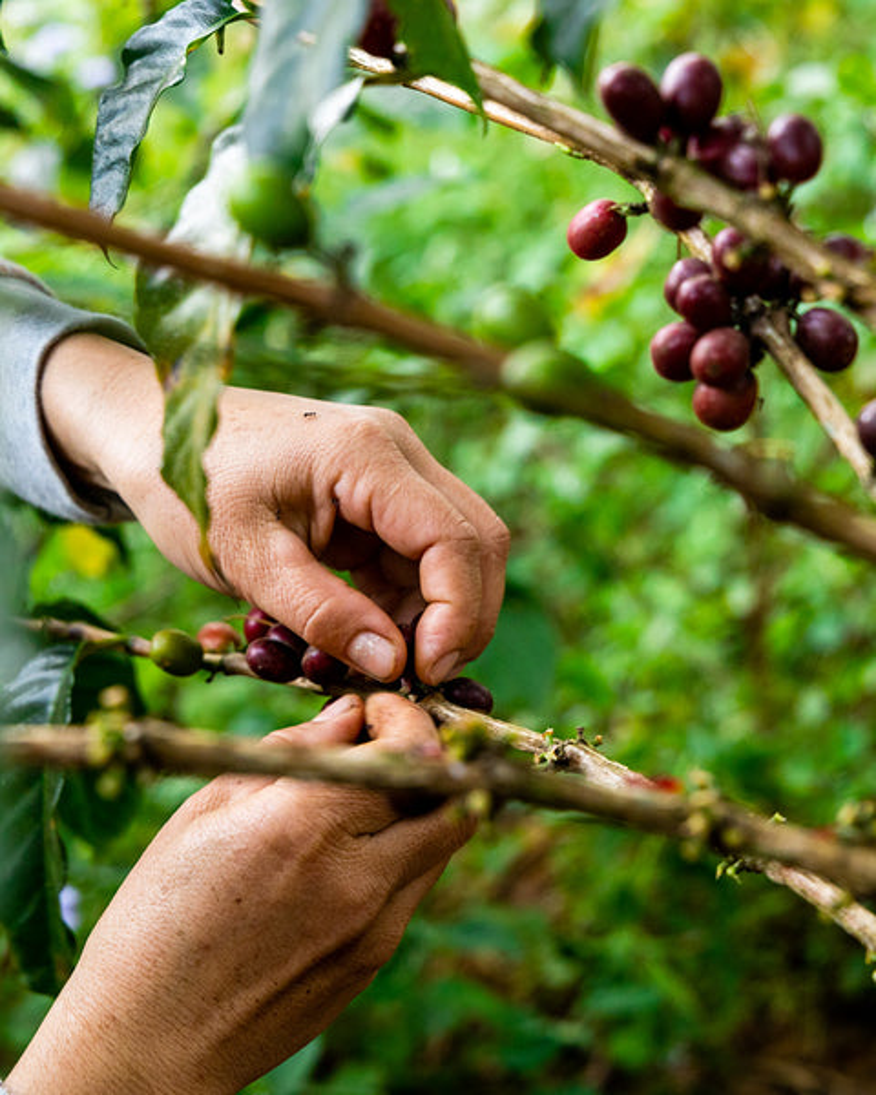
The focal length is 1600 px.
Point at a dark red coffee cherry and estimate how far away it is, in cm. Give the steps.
Location: (632, 101)
Opposite edges: (610, 64), (656, 139)
Size in the image = √((656 - 610)² + (139 - 64)²) = 88 px
Actual size ≈ 1.6 cm
Depth = focal length × actual size / size in the image = 1600 × 1.6 / 88 = 29.1 cm
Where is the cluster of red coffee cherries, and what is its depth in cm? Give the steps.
Location: (732, 258)
Opposite edges: (670, 64), (754, 407)
Size in the image = √((754 - 670)² + (407 - 64)²) = 353 px
Actual size ≈ 6.9 cm
Depth = focal length × actual size / size in the image = 1600 × 6.9 / 353 = 31.3 cm
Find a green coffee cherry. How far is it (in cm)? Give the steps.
Location: (271, 207)
Opposite edges: (243, 172), (303, 245)
Size in the image = √((303 - 243)² + (245 - 172)²) = 94 px
Actual size ≈ 1.5 cm
Depth = focal length × actual size / size in the image = 1600 × 1.5 / 94 = 25.5 cm
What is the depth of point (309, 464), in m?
0.429
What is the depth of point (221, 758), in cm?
24.3
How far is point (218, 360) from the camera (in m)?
0.281
